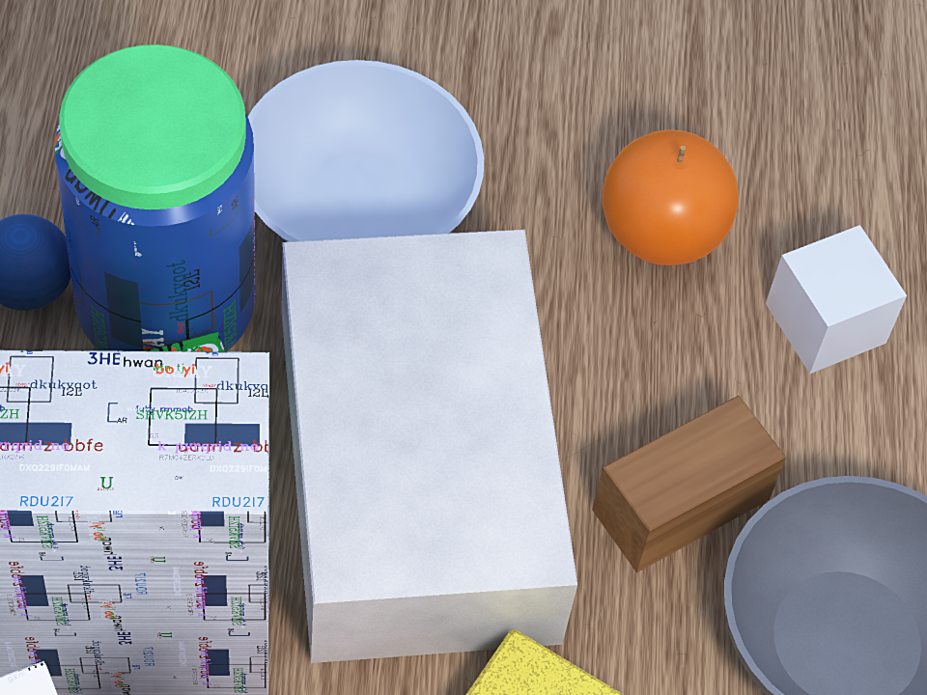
Distance, pixel 200,347 to the bowl located at 363,154 in millimetres? Answer in JSON.
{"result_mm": 148}
distance the ball located at 32,263 and pixel 210,119
I need it in millimetres. Answer in JSON.
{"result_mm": 130}
Measure pixel 155,38 to the cube located at 834,298, straight line. I need it in millimetres. Answer in JSON.
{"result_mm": 351}
So how far away from us is the ball located at 32,263 in this picture in millimetres? Answer in JSON.
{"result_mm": 1022}
does pixel 155,38 sit further than 500 millimetres away from the lens
Answer in JSON.
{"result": true}
The bowl located at 363,154 or the jar located at 157,199, which one's closer? Answer in JSON.
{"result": "jar"}
What depth does the camera see pixel 771,548 at in millimetres? Answer in JSON.
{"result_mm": 998}
What depth would a depth sensor at the camera report for the cube located at 834,298 in millimetres? Answer in JSON.
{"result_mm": 1039}
